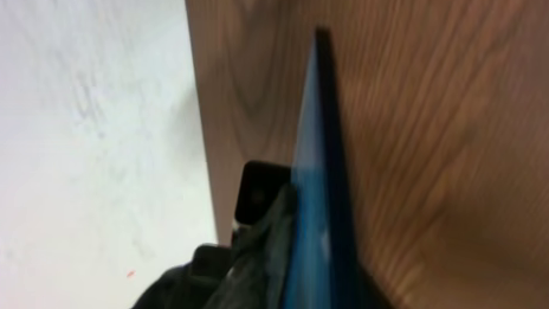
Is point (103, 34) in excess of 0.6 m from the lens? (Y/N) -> N.
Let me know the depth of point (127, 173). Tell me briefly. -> From the lens, point (127, 173) is about 50.3 cm away.
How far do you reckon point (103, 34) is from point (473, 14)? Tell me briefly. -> Point (103, 34) and point (473, 14) are 34.6 cm apart.
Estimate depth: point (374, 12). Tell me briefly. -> Seen from the camera, point (374, 12) lies at a depth of 31.0 cm.
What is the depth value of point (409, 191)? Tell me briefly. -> The estimated depth of point (409, 191) from the camera is 37.9 cm.
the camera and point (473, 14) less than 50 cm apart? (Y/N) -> Y.
